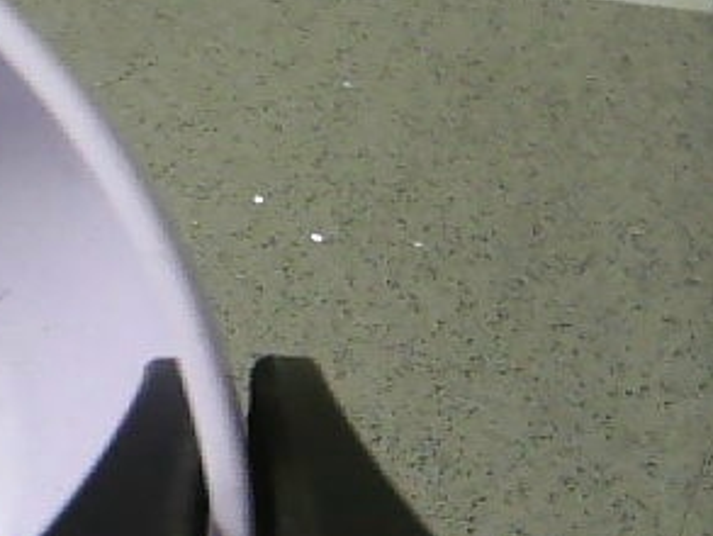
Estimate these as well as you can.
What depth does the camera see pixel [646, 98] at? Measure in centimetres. Pixel [646, 98] sits about 63.1 cm away.
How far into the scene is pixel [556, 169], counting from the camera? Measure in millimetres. 611 mm, roughly.
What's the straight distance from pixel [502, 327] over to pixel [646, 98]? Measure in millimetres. Just about 160 mm.
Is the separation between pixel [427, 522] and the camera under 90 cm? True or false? True.
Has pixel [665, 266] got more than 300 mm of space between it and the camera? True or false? True.
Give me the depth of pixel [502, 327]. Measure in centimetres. That's 55.6 cm.
